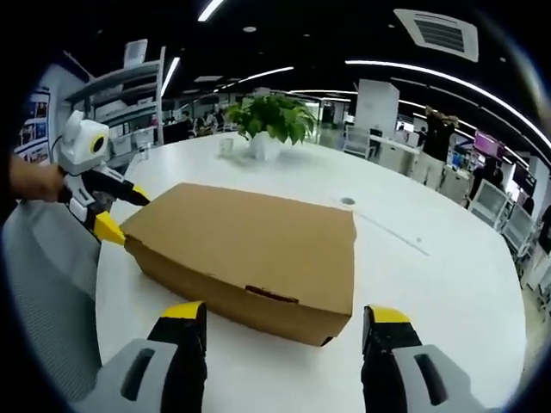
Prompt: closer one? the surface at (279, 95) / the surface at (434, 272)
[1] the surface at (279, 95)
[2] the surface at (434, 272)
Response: 2

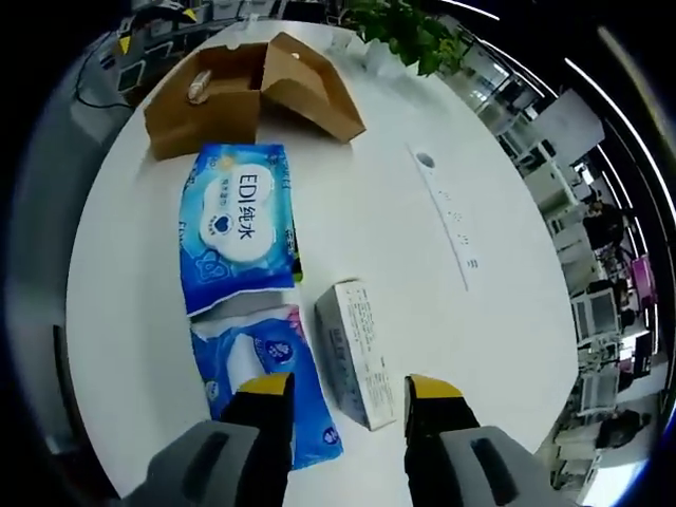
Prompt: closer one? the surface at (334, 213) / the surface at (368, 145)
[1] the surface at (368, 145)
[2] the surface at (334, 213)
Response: 2

